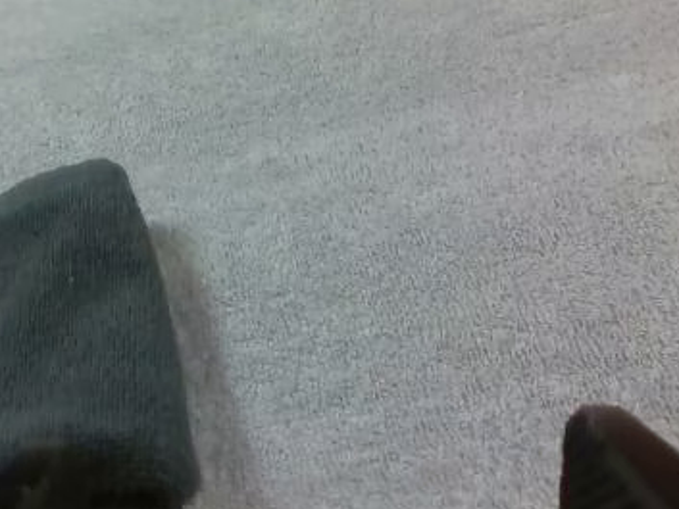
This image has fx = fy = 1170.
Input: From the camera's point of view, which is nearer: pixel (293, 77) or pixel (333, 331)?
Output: pixel (333, 331)
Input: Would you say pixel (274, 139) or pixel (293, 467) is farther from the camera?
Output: pixel (274, 139)
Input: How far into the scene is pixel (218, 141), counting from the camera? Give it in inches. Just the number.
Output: 16.6
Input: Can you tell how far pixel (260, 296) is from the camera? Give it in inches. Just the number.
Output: 14.5
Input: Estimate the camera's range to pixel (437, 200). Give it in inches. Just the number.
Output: 15.4
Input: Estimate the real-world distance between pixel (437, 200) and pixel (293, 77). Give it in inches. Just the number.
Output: 3.5
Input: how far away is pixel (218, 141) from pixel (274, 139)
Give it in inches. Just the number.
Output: 0.8
